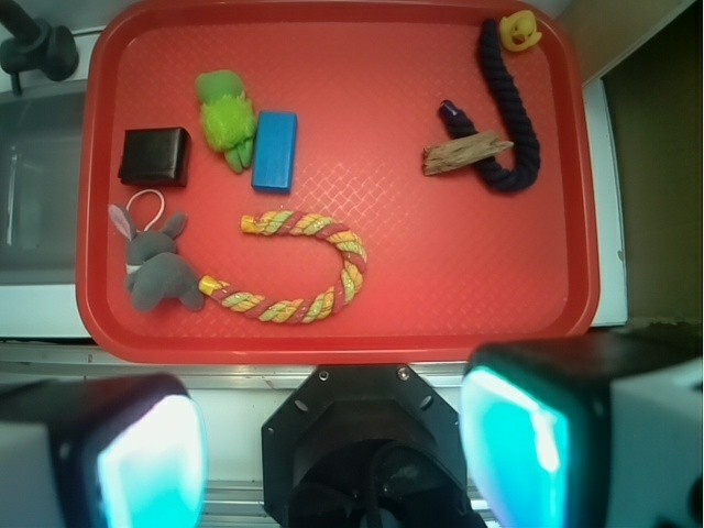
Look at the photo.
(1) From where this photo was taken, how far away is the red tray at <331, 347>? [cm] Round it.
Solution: about 26 cm
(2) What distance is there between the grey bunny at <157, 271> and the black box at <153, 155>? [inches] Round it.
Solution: about 3 in
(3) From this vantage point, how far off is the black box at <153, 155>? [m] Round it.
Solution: about 0.26 m
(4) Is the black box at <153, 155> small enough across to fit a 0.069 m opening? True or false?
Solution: true
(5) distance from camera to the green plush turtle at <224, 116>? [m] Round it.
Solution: about 0.26 m
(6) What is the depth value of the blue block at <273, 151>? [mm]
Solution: about 267 mm
